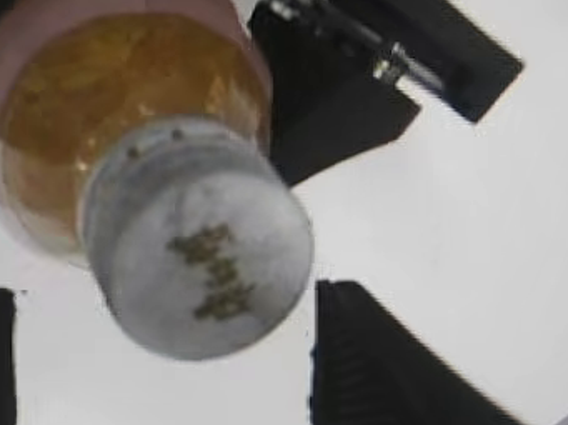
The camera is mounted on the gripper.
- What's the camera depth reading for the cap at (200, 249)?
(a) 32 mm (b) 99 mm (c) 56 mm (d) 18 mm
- (b) 99 mm
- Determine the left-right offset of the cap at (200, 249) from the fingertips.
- 3 mm right.
